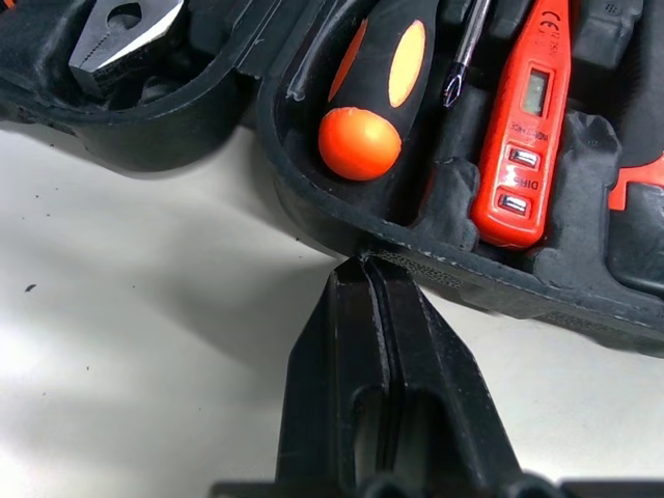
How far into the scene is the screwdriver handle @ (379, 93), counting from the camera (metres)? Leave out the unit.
0.096
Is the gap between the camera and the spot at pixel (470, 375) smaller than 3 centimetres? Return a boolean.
false
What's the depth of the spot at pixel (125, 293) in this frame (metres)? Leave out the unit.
0.100
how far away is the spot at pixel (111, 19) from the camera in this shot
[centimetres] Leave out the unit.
10.0
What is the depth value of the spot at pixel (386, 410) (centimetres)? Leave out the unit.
6.0
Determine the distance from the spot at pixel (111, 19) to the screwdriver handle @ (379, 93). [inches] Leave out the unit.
2.7
